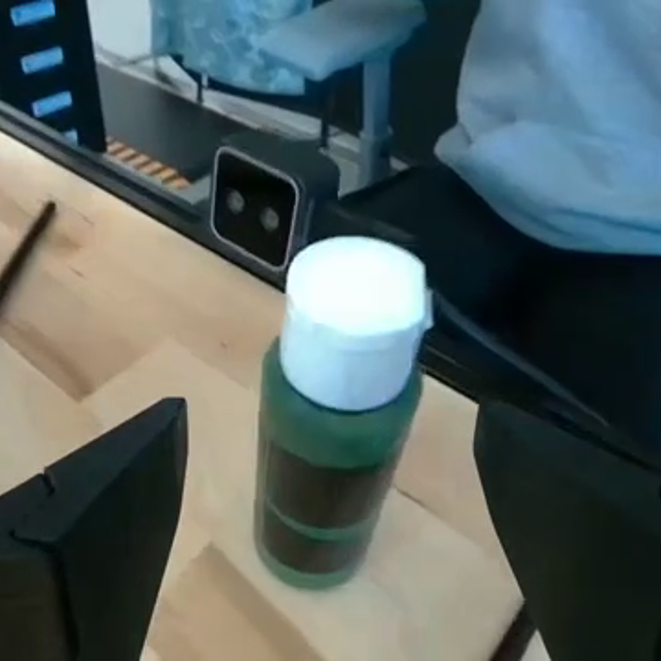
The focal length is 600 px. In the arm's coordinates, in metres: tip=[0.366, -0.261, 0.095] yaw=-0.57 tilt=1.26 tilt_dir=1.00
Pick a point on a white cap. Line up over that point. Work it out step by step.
White cap: pixel (355, 327)
Spot straight below the gripper: (337, 440)
Error right in the picture ≈ 0.001 m
Error up in the picture ≈ 0.006 m
Picture right, in the arm's axes = (cos(yaw), sin(yaw)) = (cos(-0.57), sin(-0.57)) = (0.842, -0.540)
Picture up, in the arm's axes = (-sin(yaw), cos(yaw)) = (0.540, 0.842)
Move = error right × picture right + error up × picture up = 0.001 × (0.842, -0.540) + 0.006 × (0.540, 0.842) = (0.004, 0.005) m
Target = tip + move = (0.366, -0.261) + (0.004, 0.005) = (0.370, -0.256) m
Length of the move = √(0.004² + 0.005²) = 0.006 m
Lined up already (within 0.02 m)? 0.006 < 0.02, so yes
